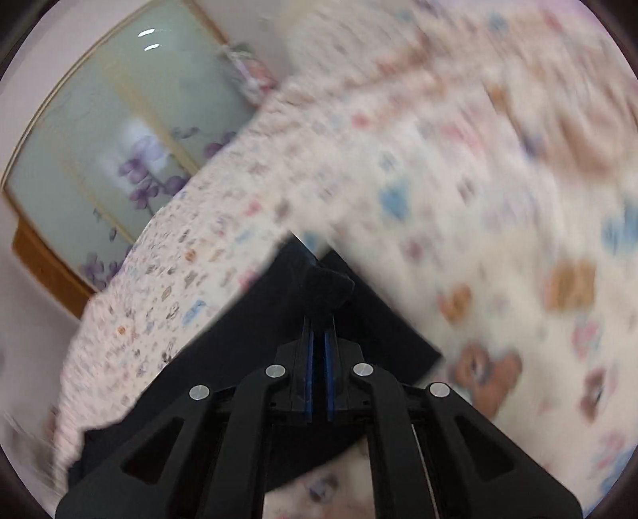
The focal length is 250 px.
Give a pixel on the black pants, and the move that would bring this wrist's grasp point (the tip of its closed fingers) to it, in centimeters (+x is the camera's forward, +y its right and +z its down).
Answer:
(327, 286), offset (-1.3, 0.3, -2.4)

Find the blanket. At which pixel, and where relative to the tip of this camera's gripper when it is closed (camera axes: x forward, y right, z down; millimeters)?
(478, 200), offset (28, 122, -82)

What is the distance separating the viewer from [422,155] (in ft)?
0.715

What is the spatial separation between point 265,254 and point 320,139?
0.235 meters

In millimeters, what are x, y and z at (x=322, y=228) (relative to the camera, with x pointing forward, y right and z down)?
(247, 4, -31)

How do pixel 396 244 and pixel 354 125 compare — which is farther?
pixel 354 125

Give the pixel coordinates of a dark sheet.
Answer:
[247,339]

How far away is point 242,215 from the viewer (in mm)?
401

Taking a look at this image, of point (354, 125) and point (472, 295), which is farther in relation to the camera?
point (354, 125)

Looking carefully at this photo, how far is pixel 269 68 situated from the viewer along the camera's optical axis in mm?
1388

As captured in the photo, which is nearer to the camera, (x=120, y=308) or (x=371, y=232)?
(x=371, y=232)

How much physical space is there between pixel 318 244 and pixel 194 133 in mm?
2065

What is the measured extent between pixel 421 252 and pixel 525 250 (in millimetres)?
76

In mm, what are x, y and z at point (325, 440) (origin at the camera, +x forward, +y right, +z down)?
(122, 4, 113)

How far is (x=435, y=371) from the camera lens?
0.117 m

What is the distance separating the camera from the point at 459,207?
16.4 cm

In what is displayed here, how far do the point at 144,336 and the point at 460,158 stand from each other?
53.1 cm

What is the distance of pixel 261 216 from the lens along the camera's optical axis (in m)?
0.352

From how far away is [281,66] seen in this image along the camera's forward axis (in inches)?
49.39

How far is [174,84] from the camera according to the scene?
4.535 feet
